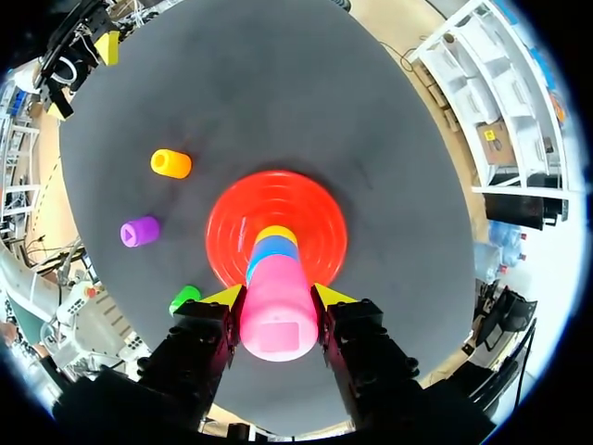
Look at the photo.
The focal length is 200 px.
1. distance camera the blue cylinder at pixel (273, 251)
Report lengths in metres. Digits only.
0.138
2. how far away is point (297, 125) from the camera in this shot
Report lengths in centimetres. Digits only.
22.3
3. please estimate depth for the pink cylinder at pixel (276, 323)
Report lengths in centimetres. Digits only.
7.8
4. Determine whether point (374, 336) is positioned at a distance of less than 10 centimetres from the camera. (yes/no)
yes
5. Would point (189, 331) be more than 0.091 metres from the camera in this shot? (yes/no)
no
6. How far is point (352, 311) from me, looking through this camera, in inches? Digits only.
3.0
